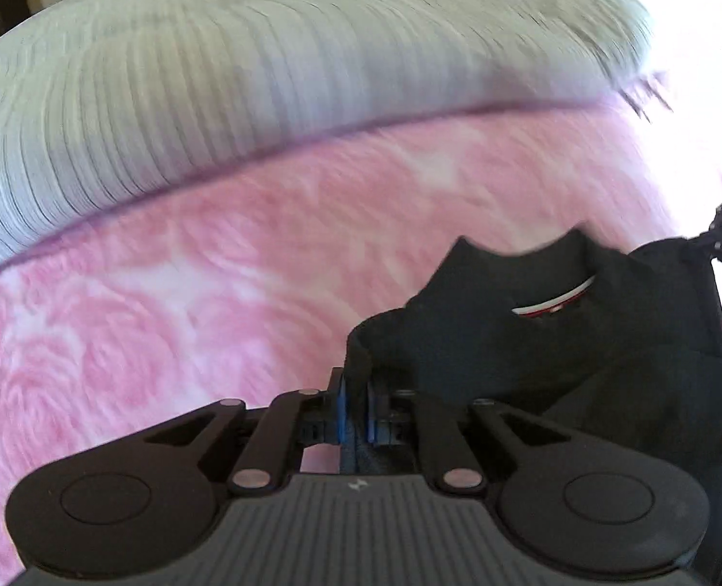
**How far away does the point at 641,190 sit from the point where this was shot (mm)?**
318 mm.

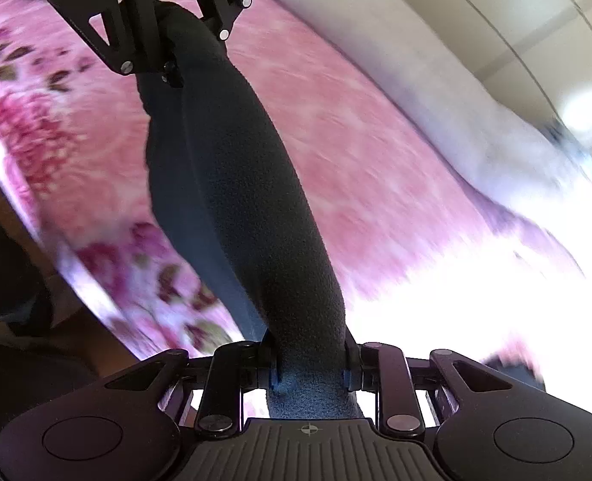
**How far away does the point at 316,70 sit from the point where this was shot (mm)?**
743 mm.

